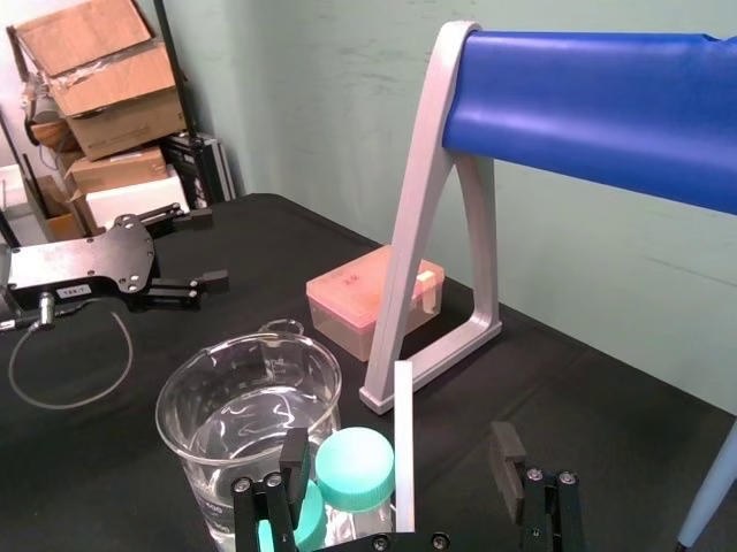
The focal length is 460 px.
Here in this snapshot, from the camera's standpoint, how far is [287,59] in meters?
1.107

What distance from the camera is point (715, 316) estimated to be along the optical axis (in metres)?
0.574

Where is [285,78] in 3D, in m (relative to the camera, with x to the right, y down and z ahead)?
(-0.223, -0.520, 1.145)

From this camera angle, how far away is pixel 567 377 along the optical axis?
39.4 cm

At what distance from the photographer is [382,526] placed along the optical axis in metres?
0.197

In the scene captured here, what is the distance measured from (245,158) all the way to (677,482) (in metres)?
1.477

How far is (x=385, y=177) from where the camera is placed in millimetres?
983

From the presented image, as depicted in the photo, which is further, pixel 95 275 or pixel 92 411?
pixel 92 411

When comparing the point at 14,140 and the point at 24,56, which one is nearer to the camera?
the point at 24,56

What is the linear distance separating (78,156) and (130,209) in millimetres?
527

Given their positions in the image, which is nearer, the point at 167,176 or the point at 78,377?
the point at 78,377

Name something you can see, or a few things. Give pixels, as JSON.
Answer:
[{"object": "rod", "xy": [403, 419]}]

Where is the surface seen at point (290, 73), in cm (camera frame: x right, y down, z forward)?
(-20.4, -52.2, 111.7)

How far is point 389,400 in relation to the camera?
364 mm

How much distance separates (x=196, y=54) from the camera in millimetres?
1518

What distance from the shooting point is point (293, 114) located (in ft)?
3.872

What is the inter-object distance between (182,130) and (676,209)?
5.333 feet

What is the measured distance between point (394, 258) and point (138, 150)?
164.9cm
